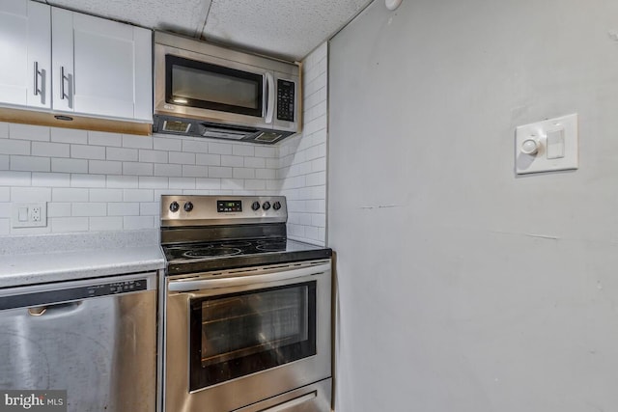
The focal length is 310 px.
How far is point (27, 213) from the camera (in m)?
1.562
